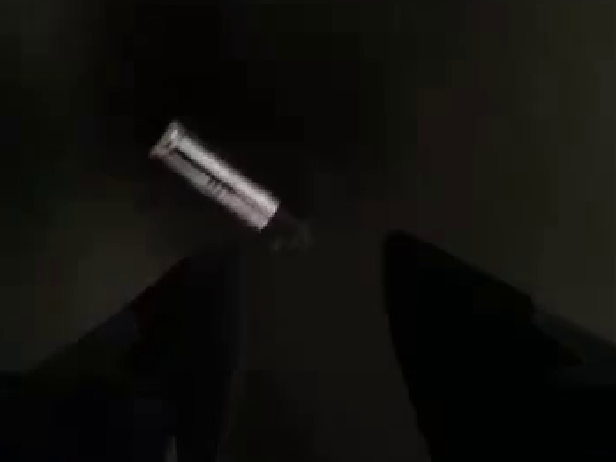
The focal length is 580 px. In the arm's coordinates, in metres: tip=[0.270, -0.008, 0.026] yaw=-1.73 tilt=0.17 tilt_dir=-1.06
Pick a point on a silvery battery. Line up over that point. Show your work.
Silvery battery: pixel (182, 152)
Spot straight below the gripper: (279, 197)
Offset right in the picture ~ -0.023 m
Offset up in the picture ~ 0.012 m
Picture right, in the arm's axes = (cos(yaw), sin(yaw)) = (cos(-1.73), sin(-1.73)) = (-0.159, -0.987)
Picture up, in the arm's axes = (-sin(yaw), cos(yaw)) = (0.987, -0.159)
Move = offset right * picture right + offset up * picture up = -0.023 * (-0.159, -0.987) + 0.012 * (0.987, -0.159) = (0.016, 0.021) m
Goal = tip + move = (0.270, -0.008) + (0.016, 0.021) = (0.286, 0.013) m
Length of the move = sqrt(0.016**2 + 0.021**2) = 0.026 m
Lined up to begin with (within 0.02 m)? 0.026 >= 0.02, so no
